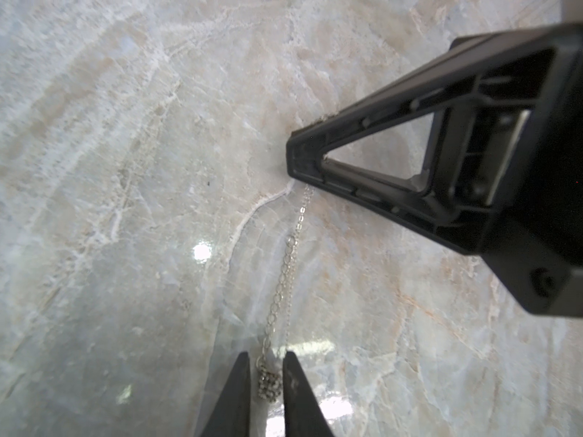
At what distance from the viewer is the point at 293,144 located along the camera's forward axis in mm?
101

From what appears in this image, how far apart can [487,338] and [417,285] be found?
59mm

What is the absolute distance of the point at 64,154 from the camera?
0.086 meters

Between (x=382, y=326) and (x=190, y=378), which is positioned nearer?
(x=190, y=378)

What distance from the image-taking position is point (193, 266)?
9.7 cm

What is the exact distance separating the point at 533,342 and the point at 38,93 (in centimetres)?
30.0

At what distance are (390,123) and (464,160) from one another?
2.7 cm

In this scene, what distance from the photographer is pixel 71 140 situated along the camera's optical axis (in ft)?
0.290

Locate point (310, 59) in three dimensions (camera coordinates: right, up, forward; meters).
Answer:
(0.011, 0.093, 0.156)

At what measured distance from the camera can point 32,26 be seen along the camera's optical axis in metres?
0.092

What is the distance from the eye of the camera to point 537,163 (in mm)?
80

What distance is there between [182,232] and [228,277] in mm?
26

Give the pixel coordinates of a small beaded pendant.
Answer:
(270, 385)

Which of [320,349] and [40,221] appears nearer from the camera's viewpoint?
[40,221]

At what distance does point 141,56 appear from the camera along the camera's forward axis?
4.29 inches

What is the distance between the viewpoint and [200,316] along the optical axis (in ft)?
0.306

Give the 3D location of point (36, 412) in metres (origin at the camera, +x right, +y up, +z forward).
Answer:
(-0.078, -0.056, 0.067)

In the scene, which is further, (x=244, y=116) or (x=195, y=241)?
(x=244, y=116)
